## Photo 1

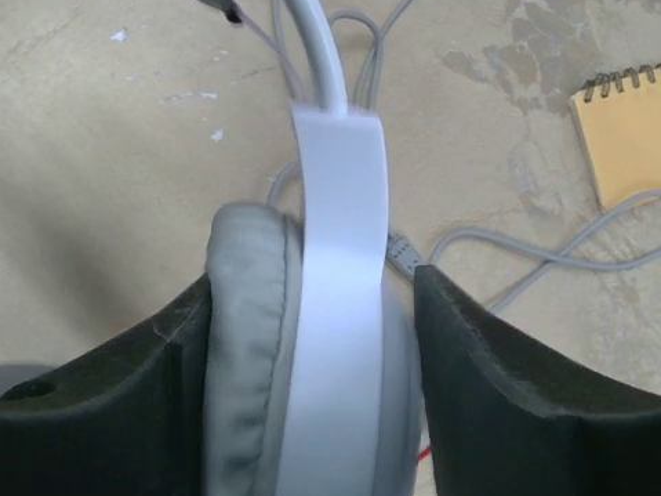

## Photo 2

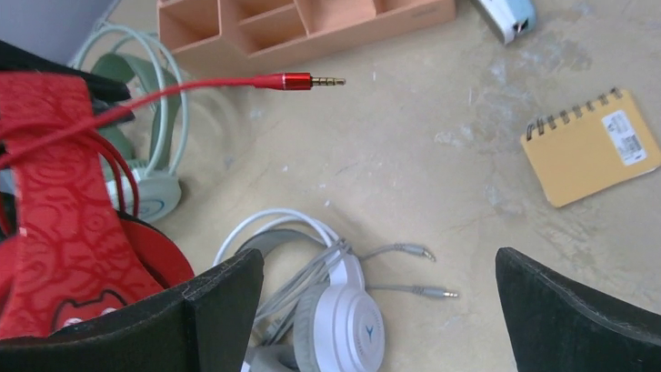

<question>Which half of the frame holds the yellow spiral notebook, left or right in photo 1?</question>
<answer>right</answer>
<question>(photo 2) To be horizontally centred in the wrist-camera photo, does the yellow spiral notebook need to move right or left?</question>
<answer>left</answer>
